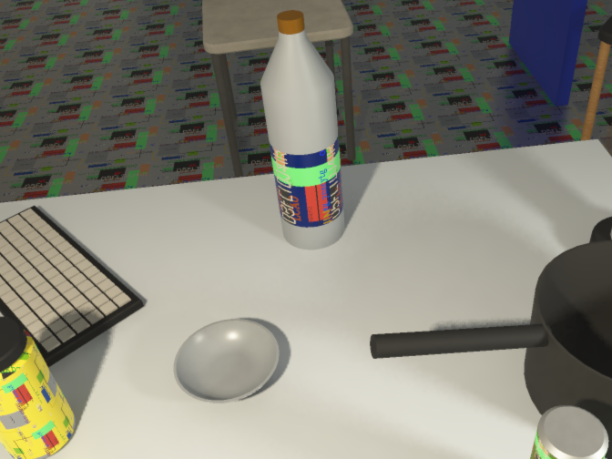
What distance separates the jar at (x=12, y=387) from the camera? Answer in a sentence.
The jar at (x=12, y=387) lies at roughly 609 millimetres from the camera.

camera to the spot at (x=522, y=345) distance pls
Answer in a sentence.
The distance between the camera and the spot at (x=522, y=345) comes out to 595 millimetres.

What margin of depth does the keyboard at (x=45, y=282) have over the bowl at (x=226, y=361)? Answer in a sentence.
Relative to the camera, the keyboard at (x=45, y=282) is deeper than the bowl at (x=226, y=361) by 114 millimetres.

